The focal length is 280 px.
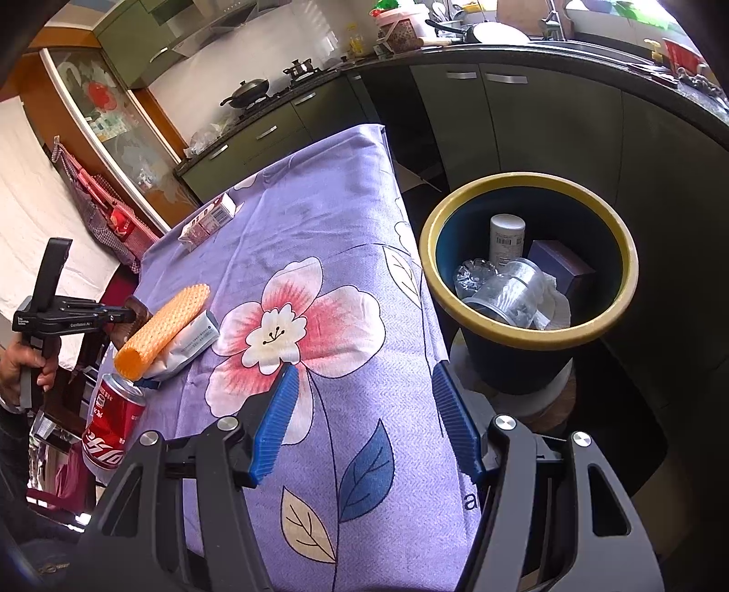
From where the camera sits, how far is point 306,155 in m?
0.420

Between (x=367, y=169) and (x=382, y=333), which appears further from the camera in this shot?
(x=367, y=169)

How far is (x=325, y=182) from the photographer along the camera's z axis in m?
0.355

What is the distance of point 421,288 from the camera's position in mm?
222

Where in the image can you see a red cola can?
(111, 423)

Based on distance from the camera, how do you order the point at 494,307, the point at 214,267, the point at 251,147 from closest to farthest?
1. the point at 494,307
2. the point at 214,267
3. the point at 251,147

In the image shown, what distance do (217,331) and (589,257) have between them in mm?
423

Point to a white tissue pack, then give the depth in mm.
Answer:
(194, 342), 233 mm

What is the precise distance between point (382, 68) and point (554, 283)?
4.019 ft

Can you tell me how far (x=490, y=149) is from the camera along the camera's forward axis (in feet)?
2.301

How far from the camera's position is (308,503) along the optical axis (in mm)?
128

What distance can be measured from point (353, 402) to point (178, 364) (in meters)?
0.190

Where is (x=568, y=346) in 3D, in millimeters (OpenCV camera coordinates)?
(154, 34, 165)

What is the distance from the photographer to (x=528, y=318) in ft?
0.772

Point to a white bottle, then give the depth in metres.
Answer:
(506, 239), 0.303 metres

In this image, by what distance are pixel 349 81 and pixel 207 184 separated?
1.154 metres

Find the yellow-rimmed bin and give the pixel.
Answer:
[624,254]

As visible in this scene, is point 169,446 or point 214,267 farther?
point 214,267

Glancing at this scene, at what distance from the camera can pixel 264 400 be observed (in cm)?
9.2

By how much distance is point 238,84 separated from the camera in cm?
151.5

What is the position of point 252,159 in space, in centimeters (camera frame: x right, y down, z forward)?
(-71.7, -92.5, 157.0)
